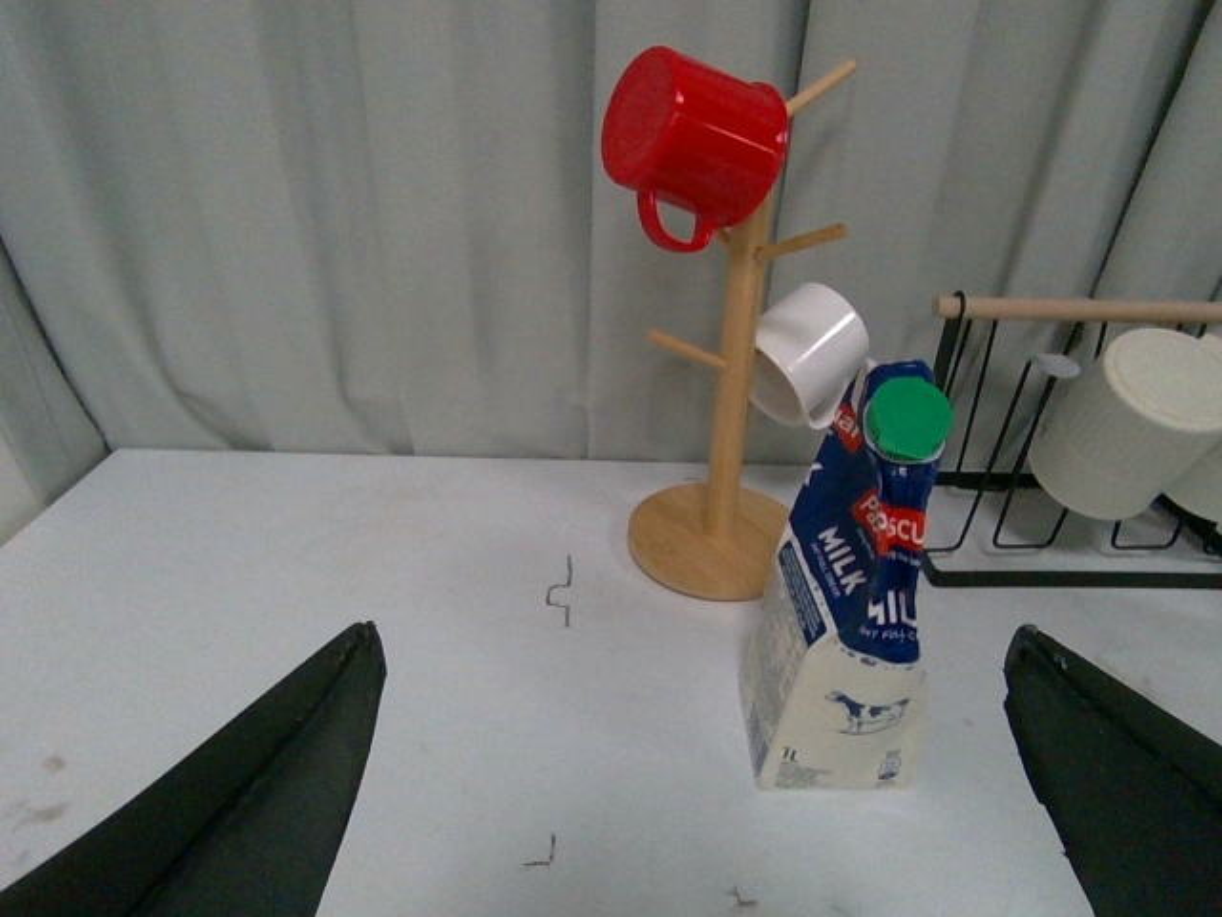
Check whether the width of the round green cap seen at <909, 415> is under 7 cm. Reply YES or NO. YES.
